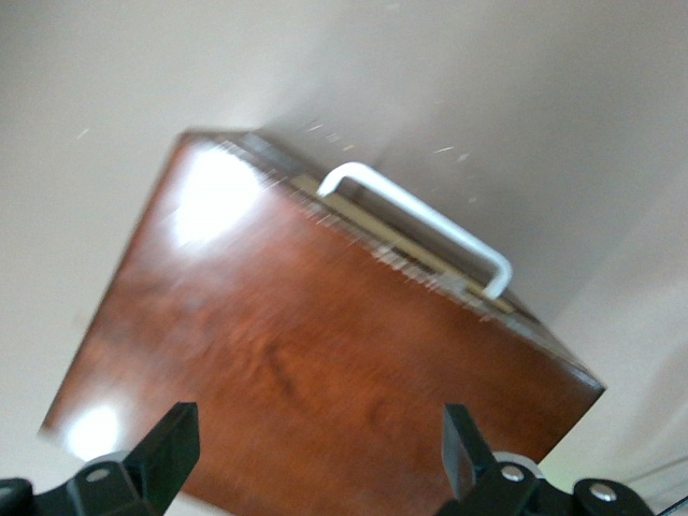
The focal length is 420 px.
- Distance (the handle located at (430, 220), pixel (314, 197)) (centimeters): 9.1
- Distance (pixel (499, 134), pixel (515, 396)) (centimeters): 27.9
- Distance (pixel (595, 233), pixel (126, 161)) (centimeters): 53.7
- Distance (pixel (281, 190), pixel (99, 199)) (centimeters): 31.9
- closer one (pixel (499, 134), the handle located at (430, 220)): handle located at (430, 220)
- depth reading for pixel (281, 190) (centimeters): 26.1
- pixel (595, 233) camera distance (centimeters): 47.9
